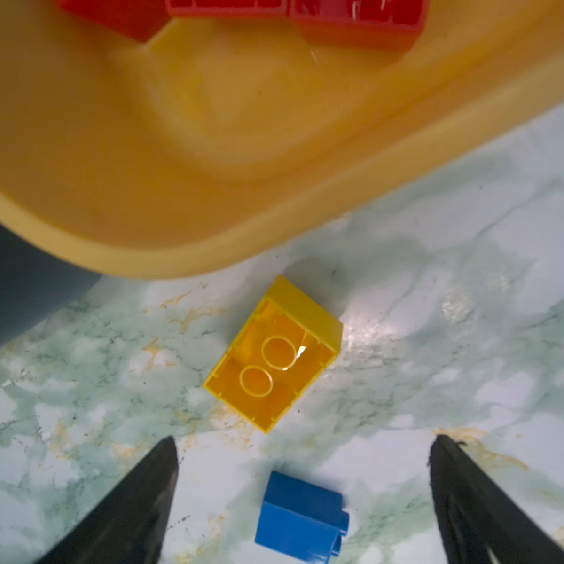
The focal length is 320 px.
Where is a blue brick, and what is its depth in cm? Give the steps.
Position in the image: (302, 517)
Opposite edges: (261, 506), (345, 535)
Span in pixels = √((345 - 261)² + (535 - 506)²) = 89 px
Real span ≈ 4.2 cm
Distance from the camera = focal length · real span / span in pixels = 320 · 4.2 / 89 = 15.1 cm
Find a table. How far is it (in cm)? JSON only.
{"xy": [510, 293], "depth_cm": 11.3}
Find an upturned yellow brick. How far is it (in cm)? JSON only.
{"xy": [273, 354], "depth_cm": 11.4}
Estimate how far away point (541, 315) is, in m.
0.113
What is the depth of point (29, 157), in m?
0.068
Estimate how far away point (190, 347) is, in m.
0.148
